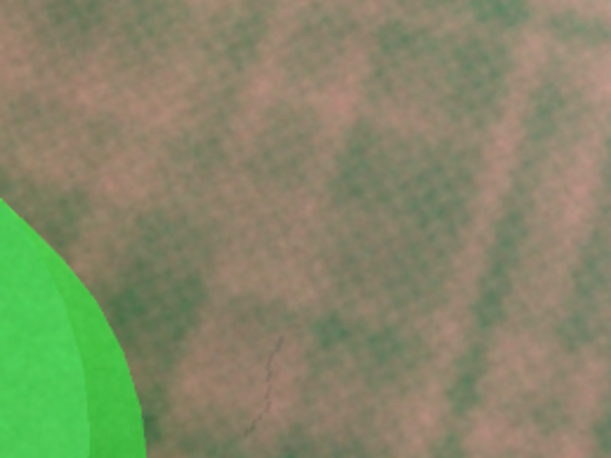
The surface at (76,57) or the surface at (3,345): which one is nearer the camera? Answer: The surface at (3,345)
Camera distance of the surface at (331,293)? Roughly is fine. Answer: 14 centimetres
Depth estimate for the surface at (463,393), please. Roughly is fine. Answer: 13 centimetres
